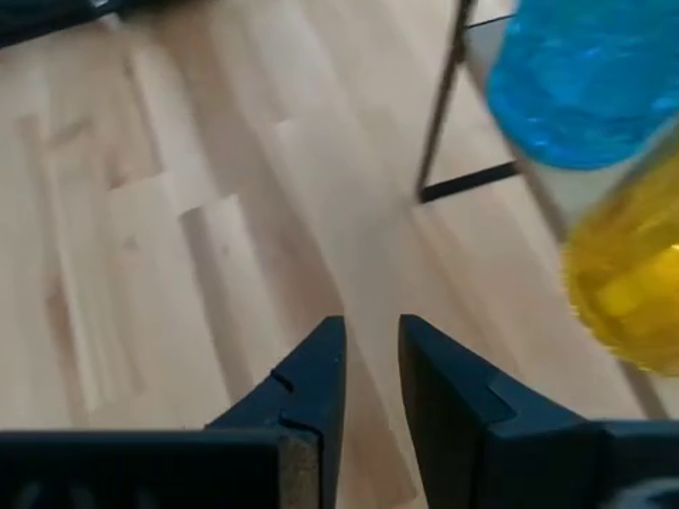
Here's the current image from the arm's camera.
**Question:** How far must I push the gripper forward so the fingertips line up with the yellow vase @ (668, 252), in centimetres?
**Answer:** approximately 0.7 centimetres

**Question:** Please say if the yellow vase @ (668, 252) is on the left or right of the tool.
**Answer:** right

